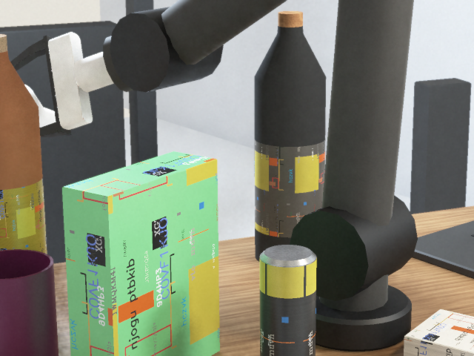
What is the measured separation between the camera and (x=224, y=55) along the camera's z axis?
5.178 m

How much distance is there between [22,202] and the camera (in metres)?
1.182

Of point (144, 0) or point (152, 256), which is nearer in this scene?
point (152, 256)

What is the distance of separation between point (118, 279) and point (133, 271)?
0.070ft

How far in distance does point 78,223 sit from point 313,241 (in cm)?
26.4

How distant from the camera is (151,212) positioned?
101.8 cm

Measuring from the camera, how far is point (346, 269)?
1.120m

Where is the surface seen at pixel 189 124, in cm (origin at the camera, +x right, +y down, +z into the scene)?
(-23.8, -26.4, 552.4)

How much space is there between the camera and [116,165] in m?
3.004

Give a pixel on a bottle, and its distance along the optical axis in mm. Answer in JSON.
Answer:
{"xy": [287, 134], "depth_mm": 1335}

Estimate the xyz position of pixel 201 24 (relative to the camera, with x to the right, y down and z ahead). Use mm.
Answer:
(-41, -173, 1252)

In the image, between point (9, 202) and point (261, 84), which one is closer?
point (9, 202)

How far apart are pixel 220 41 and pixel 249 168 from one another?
3504mm

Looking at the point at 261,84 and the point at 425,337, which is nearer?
the point at 425,337

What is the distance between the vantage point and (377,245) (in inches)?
44.01

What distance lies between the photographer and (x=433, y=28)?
408.1cm

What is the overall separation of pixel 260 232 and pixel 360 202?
11.48 inches

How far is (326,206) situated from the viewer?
1.142 m
